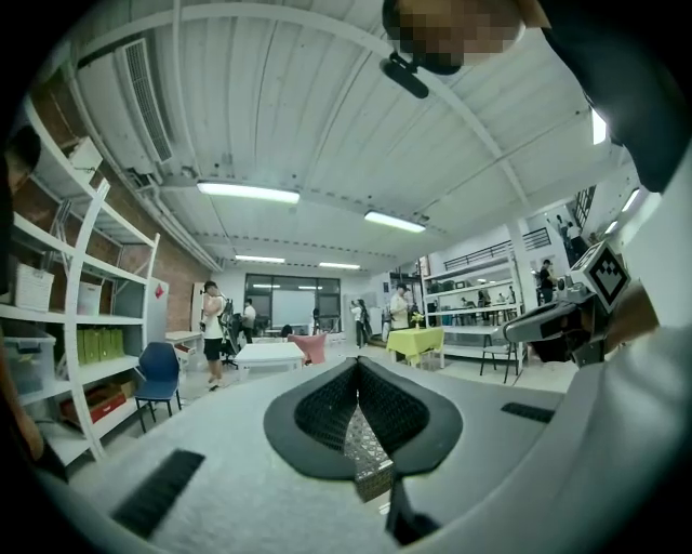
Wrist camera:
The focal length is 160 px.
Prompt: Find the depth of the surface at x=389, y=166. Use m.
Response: The surface at x=389, y=166 sits about 1.80m away.

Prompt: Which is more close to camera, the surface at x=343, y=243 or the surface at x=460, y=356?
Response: The surface at x=460, y=356 is the nearer one.

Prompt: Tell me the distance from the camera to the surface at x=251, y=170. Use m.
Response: 1.66m from the camera.

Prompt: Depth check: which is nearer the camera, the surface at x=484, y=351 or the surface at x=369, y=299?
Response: The surface at x=484, y=351, I think.

